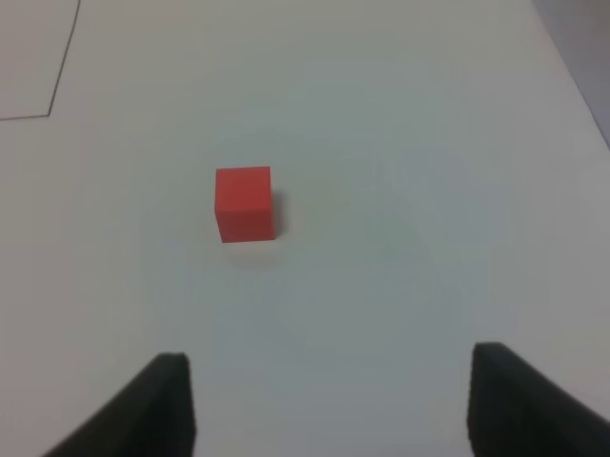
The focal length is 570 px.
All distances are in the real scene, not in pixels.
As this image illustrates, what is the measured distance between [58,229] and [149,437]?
0.38 metres

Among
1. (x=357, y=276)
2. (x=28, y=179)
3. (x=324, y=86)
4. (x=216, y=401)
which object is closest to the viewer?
(x=216, y=401)

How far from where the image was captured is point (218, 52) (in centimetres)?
55.6

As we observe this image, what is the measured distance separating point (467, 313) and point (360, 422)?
0.10m

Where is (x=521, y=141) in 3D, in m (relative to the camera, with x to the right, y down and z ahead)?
(0.180, -0.075, 0.477)

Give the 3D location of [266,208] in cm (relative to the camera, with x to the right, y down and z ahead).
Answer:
(-2.5, -1.6, 39.1)

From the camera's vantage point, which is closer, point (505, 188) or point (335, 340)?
point (335, 340)

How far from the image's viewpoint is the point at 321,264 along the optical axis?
410 mm

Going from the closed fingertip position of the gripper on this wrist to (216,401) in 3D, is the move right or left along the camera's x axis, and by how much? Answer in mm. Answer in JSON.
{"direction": "left", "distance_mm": 57}

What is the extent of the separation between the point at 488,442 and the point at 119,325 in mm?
318

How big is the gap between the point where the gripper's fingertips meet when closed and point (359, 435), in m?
0.23

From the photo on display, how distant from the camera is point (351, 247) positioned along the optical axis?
418 millimetres

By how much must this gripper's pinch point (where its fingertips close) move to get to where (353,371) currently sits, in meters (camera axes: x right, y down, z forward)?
(0.027, 0.057, 0.240)

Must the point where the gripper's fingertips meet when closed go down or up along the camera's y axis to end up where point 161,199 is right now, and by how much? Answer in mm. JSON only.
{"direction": "up", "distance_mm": 56}

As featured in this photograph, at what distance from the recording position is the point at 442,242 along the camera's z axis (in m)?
0.42

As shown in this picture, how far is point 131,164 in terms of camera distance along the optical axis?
47.2 cm

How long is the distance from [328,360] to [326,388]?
0.02m

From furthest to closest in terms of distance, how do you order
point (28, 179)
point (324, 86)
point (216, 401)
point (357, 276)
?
1. point (324, 86)
2. point (28, 179)
3. point (357, 276)
4. point (216, 401)

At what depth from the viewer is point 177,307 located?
39.1 centimetres

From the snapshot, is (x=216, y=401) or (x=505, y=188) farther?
(x=505, y=188)

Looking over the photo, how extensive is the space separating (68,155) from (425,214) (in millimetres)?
295

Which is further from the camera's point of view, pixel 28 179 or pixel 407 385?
pixel 28 179

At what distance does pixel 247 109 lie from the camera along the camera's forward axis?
0.51 m

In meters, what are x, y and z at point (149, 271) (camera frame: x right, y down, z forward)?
(-0.109, 0.028, 0.409)

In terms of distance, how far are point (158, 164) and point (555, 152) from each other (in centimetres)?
32.2

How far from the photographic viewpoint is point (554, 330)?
372 mm

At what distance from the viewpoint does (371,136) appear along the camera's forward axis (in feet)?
1.59
